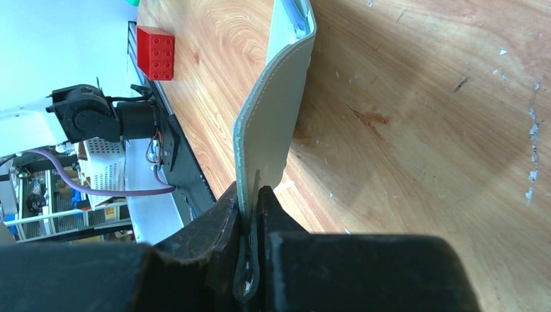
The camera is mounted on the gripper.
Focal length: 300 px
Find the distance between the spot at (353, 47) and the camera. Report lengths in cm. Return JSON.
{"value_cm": 16.9}
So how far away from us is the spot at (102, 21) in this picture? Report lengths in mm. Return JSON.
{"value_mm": 638}
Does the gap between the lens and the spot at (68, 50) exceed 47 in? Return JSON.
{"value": false}
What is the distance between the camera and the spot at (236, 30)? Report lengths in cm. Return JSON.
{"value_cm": 27.3}
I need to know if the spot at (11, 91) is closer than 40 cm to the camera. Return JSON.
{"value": false}
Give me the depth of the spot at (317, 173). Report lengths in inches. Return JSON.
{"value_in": 8.0}
